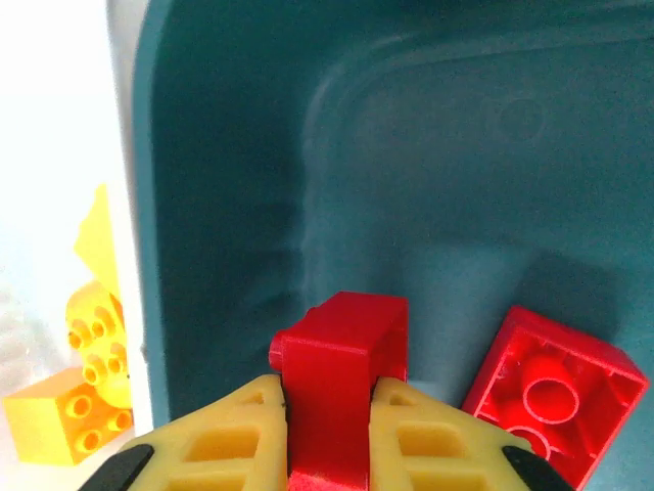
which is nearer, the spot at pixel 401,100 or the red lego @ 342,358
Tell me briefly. The red lego @ 342,358 is closest.
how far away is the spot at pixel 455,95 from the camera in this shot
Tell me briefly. Maybe 12.1 cm.
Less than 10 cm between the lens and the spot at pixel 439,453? Yes
